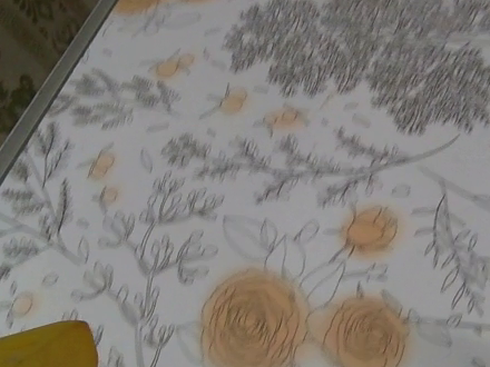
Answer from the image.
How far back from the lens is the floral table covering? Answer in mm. 190 millimeters
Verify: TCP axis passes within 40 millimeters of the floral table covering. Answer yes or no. yes
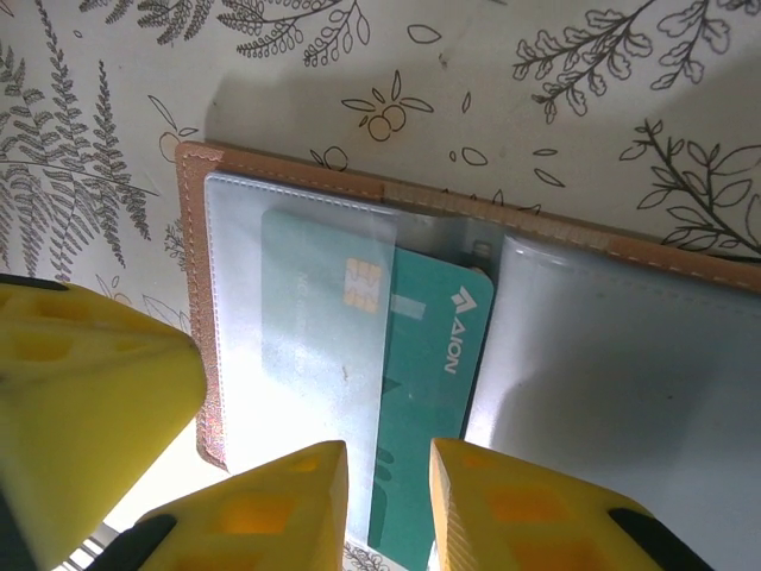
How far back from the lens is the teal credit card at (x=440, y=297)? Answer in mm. 90 millimeters
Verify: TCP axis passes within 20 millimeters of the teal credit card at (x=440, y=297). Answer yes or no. no
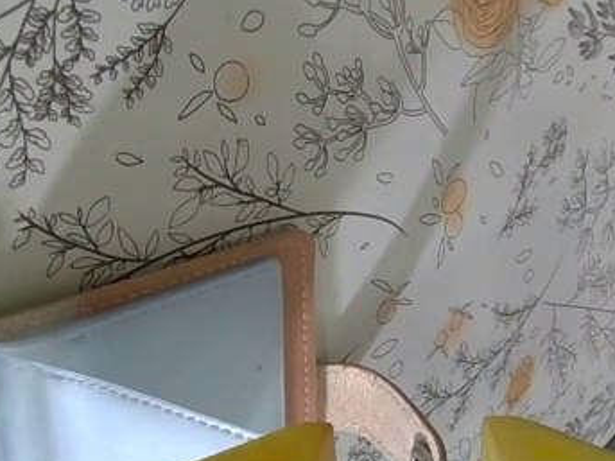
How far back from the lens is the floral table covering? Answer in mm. 134 millimeters
